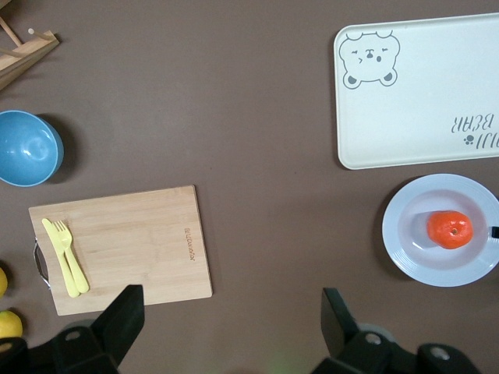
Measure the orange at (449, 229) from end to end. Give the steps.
Physical size ≈ 7.4 cm
Opposite edges: (449, 210), (449, 248)
Size in the image = 248 − 210 = 38 px
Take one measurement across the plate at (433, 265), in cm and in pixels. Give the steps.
Physical size ≈ 23.8 cm
Opposite edges: (440, 174), (440, 286)
Size in the image = 286 − 174 = 112 px
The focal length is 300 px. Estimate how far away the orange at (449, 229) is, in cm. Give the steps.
Depth = focal length × physical size ÷ size in the image = 300 × 7.4 ÷ 38 = 58.4 cm
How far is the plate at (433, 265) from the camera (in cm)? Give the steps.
Depth = focal length × physical size ÷ size in the image = 300 × 23.8 ÷ 112 = 63.8 cm
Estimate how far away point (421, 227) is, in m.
0.623
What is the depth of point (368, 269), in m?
0.647
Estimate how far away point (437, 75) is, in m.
0.576
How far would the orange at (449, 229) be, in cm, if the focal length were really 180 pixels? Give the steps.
Depth = focal length × physical size ÷ size in the image = 180 × 7.4 ÷ 38 = 35.1 cm
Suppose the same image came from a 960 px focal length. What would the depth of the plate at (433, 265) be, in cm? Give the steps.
Depth = focal length × physical size ÷ size in the image = 960 × 23.8 ÷ 112 = 204.0 cm
